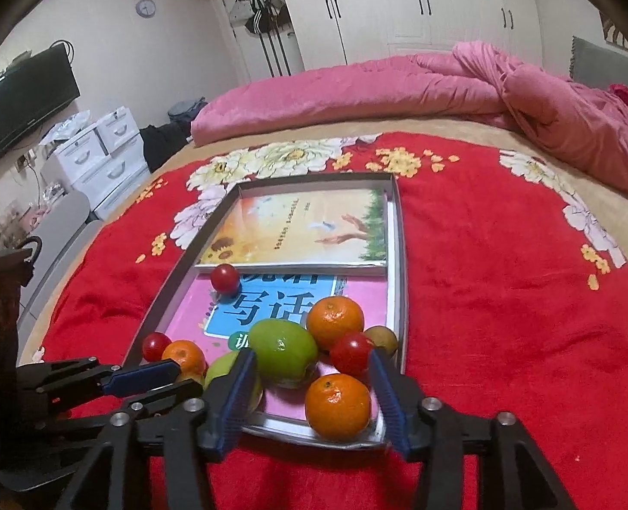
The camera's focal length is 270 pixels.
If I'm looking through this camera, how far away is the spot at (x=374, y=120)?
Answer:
595 millimetres.
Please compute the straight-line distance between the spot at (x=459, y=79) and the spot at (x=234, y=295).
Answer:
738 millimetres.
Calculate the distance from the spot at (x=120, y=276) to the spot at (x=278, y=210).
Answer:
254 millimetres.
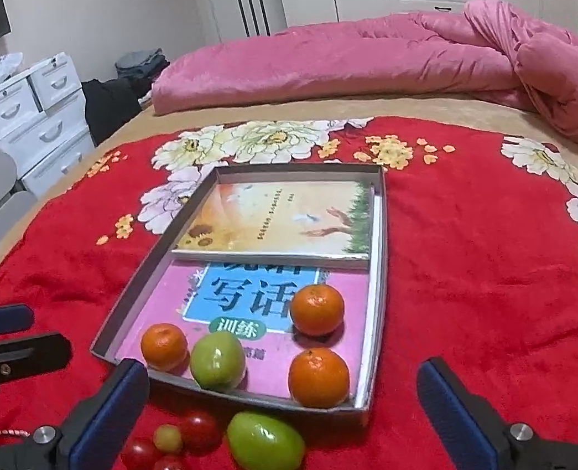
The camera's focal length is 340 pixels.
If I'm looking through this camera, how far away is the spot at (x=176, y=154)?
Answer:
554 millimetres.
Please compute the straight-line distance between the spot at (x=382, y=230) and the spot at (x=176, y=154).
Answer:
393 millimetres.
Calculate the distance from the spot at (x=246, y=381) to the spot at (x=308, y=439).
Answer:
65 millimetres.
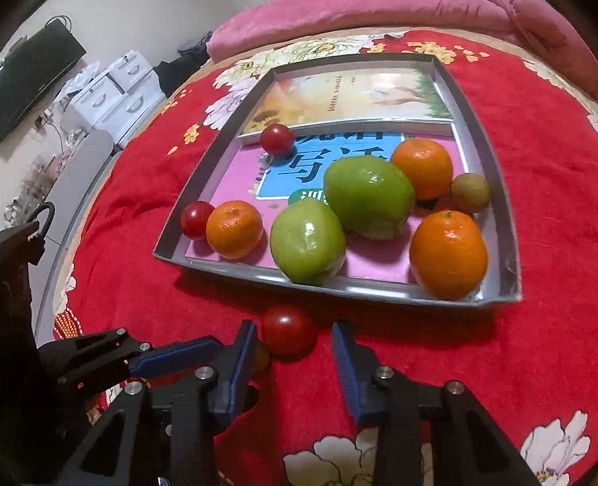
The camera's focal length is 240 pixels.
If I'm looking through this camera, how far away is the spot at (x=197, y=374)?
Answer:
70 millimetres.
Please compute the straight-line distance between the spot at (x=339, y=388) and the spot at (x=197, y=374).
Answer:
77 millimetres.
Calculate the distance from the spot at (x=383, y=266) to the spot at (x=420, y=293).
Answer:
26 millimetres.
